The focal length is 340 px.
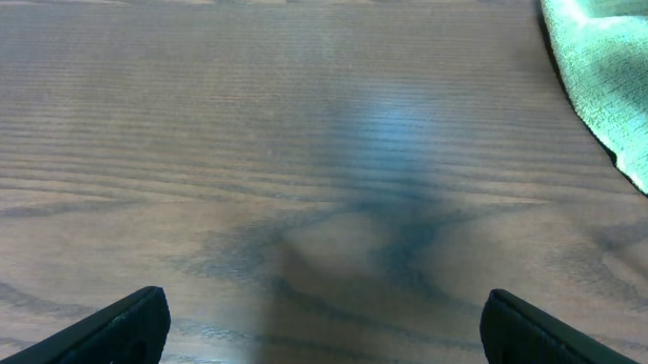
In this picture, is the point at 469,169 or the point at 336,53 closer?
the point at 469,169

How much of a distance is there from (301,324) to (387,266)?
0.056 metres

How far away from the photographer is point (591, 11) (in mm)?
266

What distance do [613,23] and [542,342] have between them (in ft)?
0.949

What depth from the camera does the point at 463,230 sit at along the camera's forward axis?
0.200 metres

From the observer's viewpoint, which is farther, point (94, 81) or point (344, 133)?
point (94, 81)

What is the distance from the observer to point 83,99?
0.244 m

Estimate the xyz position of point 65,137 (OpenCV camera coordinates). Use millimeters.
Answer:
(-177, -31, 231)

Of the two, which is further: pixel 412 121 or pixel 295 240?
pixel 412 121

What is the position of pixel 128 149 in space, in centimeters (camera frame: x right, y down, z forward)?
(-13.0, -2.1, 22.5)

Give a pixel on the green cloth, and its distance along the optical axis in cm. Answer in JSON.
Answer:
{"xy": [604, 73], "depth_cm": 23.5}

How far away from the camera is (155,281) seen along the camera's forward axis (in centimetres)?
19.0

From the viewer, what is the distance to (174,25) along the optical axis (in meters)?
0.273

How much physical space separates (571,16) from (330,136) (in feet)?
0.672

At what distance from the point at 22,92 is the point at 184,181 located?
0.153m

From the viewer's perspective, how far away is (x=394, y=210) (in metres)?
0.205

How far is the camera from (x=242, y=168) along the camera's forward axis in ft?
0.717

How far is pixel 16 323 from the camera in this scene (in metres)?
0.182
